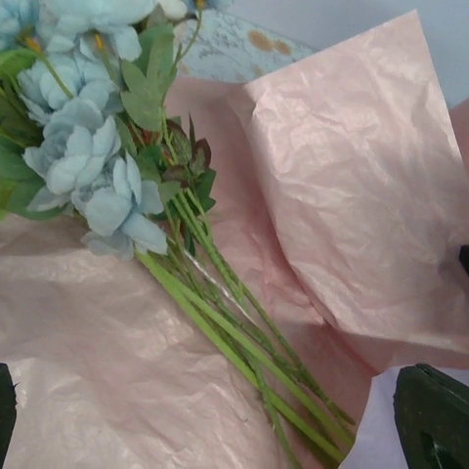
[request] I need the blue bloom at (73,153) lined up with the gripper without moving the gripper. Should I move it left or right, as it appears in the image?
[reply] Right.
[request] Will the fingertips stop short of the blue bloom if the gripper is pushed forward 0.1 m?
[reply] Yes.
